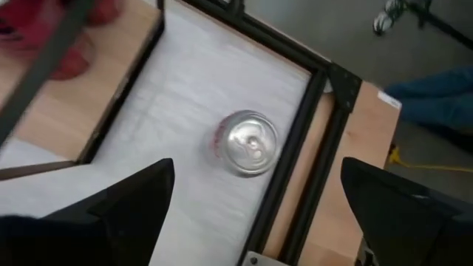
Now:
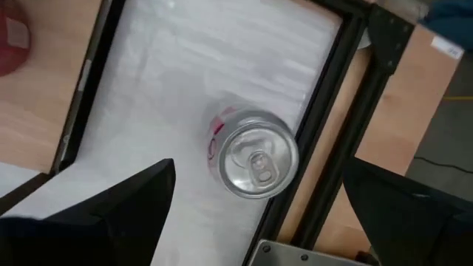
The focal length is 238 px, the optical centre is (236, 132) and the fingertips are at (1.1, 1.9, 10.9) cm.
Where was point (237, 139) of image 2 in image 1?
[237, 125]
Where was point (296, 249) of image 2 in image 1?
[282, 264]
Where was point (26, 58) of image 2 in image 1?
[85, 71]
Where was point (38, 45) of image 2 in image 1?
[95, 64]
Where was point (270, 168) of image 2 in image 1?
[261, 150]
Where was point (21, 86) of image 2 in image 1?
[73, 90]
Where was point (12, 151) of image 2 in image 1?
[50, 139]
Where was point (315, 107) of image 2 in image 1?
[293, 135]
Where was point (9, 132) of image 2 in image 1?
[53, 123]
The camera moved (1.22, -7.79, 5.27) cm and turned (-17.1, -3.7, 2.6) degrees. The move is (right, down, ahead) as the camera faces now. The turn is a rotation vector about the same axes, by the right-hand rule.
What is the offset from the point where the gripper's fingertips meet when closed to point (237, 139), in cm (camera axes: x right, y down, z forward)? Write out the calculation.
Same point in image 1: (237, 125)
Lens distortion: small
Without the rotation = (237, 125) rotated by (17.1, 3.7, -2.6) degrees = (251, 51)
Shift in y = 51 − 139 = -88 px
Pixels from centre = 51 − 132 = -81 px
Depth = (focal length × move down − pixels from centre × move ahead) / shift = (238 × (-7.79) − (-81) × 5.27) / (-88) = (-1854.02 − (-426.87)) / (-88) = -1427.15 / (-88) = 16.2 cm
Right of the camera = (x − centre x) × depth / focal length = (237 − 236) × 16.2 / 238 = 0.1 cm
Down from the camera = (y − centre y) × depth / focal length = (139 − 132) × 16.2 / 238 = 0.5 cm
From the fingertips = (right, down, depth) − fingertips = (0.1, 0.5, 16.2) − (1.1, 1.9, 10.9) = (-1.0, -1.4, 5.3) cm
Between the fingers? no
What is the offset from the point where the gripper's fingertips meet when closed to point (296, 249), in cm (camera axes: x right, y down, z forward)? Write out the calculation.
Same point in image 1: (282, 264)
Lens distortion: small
Without the rotation = (282, 264) rotated by (17.1, 3.7, -2.6) degrees = (296, 181)
Shift in y = 181 − 249 = -68 px
Pixels from centre = 181 − 132 = 49 px
Depth = (focal length × move down − pixels from centre × move ahead) / shift = (238 × (-7.79) − 49 × 5.27) / (-68) = (-1854.02 − 258.23) / (-68) = -2112.25 / (-68) = 31.1 cm
Right of the camera ≈ 8.0 cm
Down from the camera ≈ 15.3 cm
From the fingertips = (right, down, depth) − fingertips = (8.0, 15.3, 31.1) − (1.1, 1.9, 10.9) = (6.9, 13.4, 20.2) cm
Between the fingers? no
